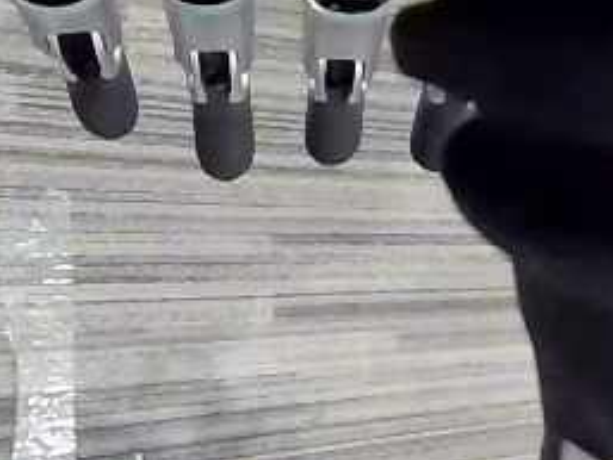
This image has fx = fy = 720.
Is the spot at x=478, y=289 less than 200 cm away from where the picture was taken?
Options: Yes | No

Yes

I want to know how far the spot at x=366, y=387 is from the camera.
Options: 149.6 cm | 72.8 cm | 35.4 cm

72.8 cm

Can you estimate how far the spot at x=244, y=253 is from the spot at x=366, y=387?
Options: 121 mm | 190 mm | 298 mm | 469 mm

190 mm

